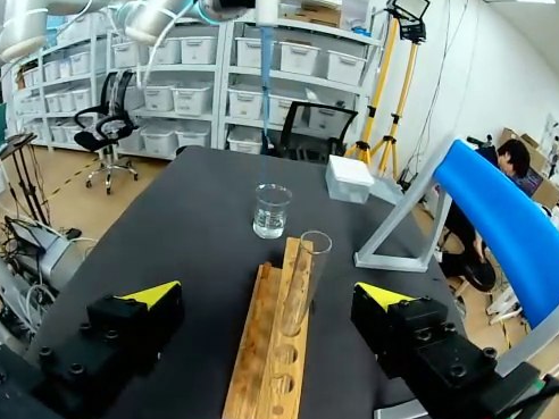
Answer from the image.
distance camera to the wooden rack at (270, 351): 0.6 ft.
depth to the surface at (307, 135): 5.1 ft.
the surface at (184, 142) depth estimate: 6.4 ft.
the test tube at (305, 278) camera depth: 0.5 ft.
